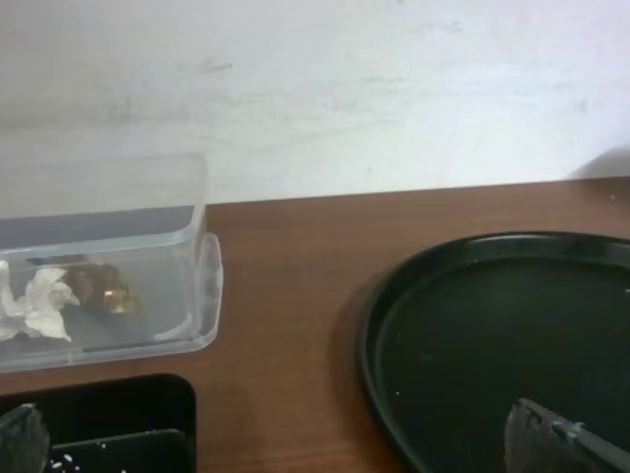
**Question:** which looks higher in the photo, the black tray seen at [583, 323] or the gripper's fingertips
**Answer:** The black tray seen at [583, 323] is higher in the photo.

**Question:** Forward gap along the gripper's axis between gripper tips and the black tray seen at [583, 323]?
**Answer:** Looking down the gripper's axis, the fingertips are behind the black tray seen at [583, 323] by 24.2 cm.

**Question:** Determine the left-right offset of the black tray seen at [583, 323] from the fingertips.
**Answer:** The horizontal offset in the image from the tool tip to the black tray seen at [583, 323] is 24.1 cm right.

